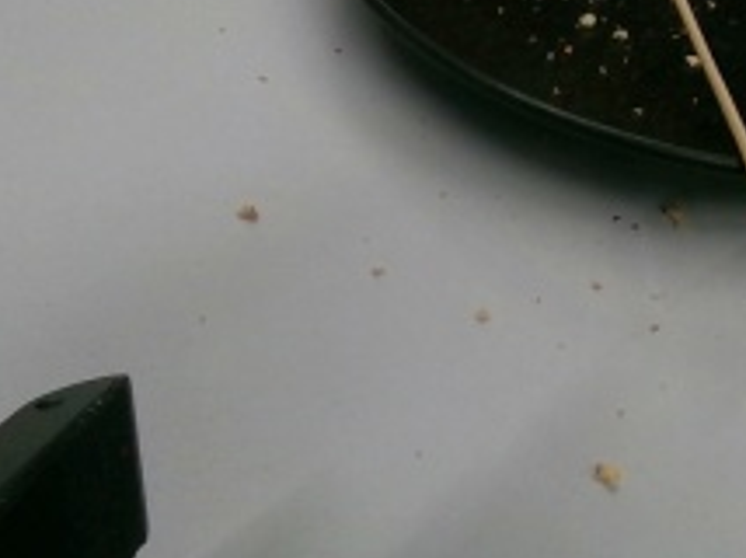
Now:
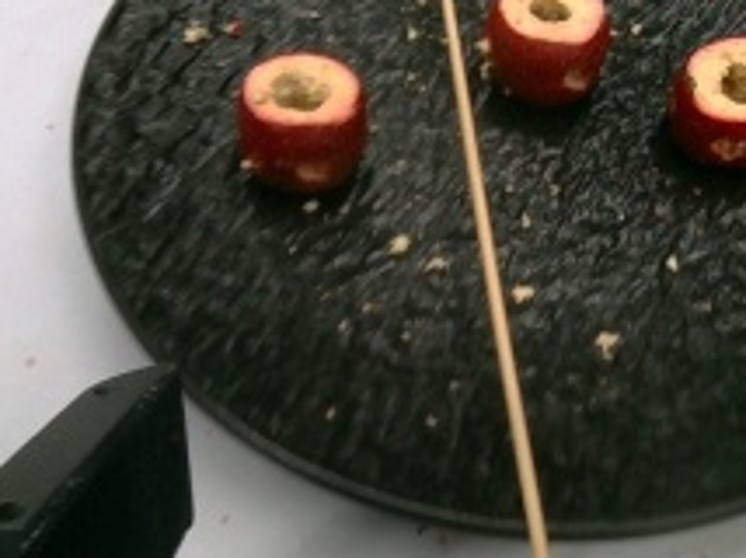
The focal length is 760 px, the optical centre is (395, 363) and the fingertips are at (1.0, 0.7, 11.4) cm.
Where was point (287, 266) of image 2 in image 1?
[497, 18]
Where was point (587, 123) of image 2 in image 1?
out of view
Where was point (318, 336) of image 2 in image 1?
[532, 58]
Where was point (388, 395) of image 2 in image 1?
[596, 95]
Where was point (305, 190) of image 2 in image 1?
out of view
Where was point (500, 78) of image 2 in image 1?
out of view
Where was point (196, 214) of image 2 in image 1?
out of view
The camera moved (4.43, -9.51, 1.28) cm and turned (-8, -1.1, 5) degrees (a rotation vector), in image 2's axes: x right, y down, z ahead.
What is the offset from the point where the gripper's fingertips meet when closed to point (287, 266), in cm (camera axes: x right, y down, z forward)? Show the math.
Same point in image 1: (497, 18)
Lens distortion: small
With the camera's turn undone = (497, 18) rotated by (8, 1.1, -5) degrees = (483, -130)
Disparity in y = -130 − 266 = -396 px
Pixels from centre = -130 − 363 = -493 px
Depth = (focal length × move down − pixels from centre × move ahead) ÷ disparity = (760 × (-9.51) − (-493) × 1.28) ÷ (-396) = (-7227.6 − (-631.04)) ÷ (-396) = -6596.56 ÷ (-396) = 16.7 cm
Right of the camera = (x − centre x) × depth ÷ focal length = (287 − 395) × 16.7 ÷ 760 = -2.4 cm
Down from the camera = (y − centre y) × depth ÷ focal length = (266 − 363) × 16.7 ÷ 760 = -2.1 cm
From the fingertips = (right, down, depth) − fingertips = (-2.4, -2.1, 16.7) − (1.0, 0.7, 11.4) = (-3.4, -2.8, 5.3) cm
Would closing now pinch that exact spot? no
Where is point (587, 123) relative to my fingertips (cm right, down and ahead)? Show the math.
Same point in image 1: out of view, so can't triangulate
Depth ≈ 18.9 cm
Right of the camera = (x − centre x) × depth ÷ focal length = (587 − 395) × 18.9 ÷ 760 = 4.8 cm
Down from the camera = (y − centre y) × depth ÷ focal length = (123 − 363) × 18.9 ÷ 760 = -6.0 cm
From the fingertips = (right, down, depth) − fingertips = (4.8, -6.0, 18.9) − (1.0, 0.7, 11.4) = (3.8, -6.7, 7.5) cm
Would closing now pinch that exact spot? no
